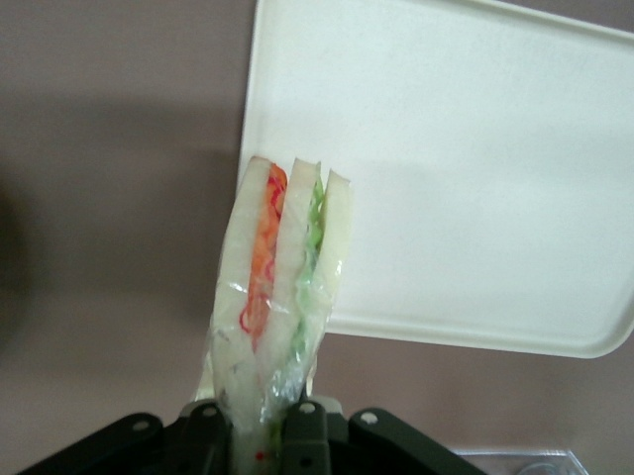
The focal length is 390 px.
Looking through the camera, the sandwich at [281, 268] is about 133 millimeters away.
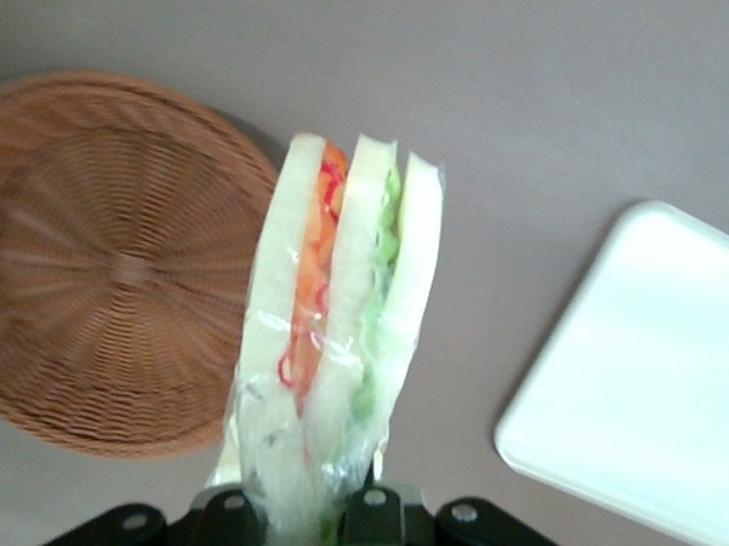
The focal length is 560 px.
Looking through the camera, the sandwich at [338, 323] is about 125 millimeters away.
